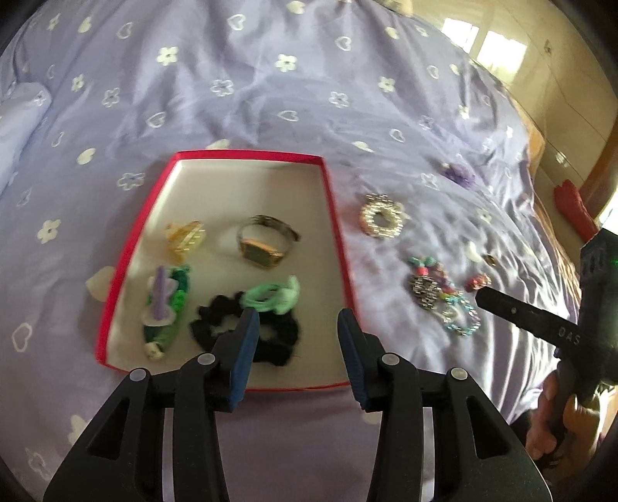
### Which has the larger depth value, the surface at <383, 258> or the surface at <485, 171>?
Looks like the surface at <485, 171>.

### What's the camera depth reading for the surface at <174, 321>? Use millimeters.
The camera is 173 mm from the surface at <174, 321>.

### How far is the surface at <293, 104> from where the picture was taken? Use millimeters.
400 mm from the camera.

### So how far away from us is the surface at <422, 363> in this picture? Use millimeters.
Maybe 182 mm.

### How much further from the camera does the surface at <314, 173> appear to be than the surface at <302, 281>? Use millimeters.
My estimate is 95 mm.

